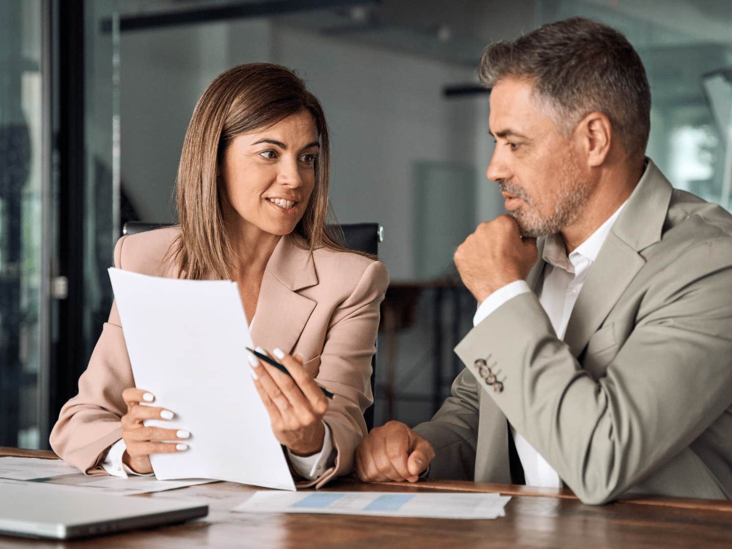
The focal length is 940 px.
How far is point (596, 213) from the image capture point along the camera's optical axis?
141cm

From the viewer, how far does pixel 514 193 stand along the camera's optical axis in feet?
4.60

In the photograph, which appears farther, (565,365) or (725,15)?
(725,15)

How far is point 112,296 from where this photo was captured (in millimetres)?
3527

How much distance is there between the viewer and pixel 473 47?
896 cm

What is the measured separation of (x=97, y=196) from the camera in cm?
356

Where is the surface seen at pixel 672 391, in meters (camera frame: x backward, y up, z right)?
(-1.12, -0.14, 0.37)

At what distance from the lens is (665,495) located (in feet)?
3.81

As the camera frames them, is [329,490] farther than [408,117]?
No

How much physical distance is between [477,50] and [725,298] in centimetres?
822

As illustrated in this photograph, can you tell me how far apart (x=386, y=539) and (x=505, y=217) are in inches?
24.2

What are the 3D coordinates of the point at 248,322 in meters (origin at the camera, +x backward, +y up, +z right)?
(-1.68, -0.08, -0.21)

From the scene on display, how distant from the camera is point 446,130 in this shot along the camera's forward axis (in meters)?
9.88

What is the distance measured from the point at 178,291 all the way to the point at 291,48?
739cm

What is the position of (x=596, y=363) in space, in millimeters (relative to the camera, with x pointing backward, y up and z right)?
(-1265, -121, 312)

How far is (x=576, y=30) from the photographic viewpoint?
4.46 feet

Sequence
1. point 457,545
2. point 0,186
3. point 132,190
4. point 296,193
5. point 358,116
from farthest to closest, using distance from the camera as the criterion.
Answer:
point 358,116 > point 132,190 > point 0,186 > point 296,193 > point 457,545

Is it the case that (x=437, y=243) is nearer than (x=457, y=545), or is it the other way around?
(x=457, y=545)

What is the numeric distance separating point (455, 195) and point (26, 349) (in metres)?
6.92

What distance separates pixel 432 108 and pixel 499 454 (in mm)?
8564

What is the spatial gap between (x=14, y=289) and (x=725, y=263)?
2.78 m

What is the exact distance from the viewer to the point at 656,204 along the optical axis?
1.34 meters

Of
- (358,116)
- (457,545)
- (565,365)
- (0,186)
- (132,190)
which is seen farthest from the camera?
(358,116)
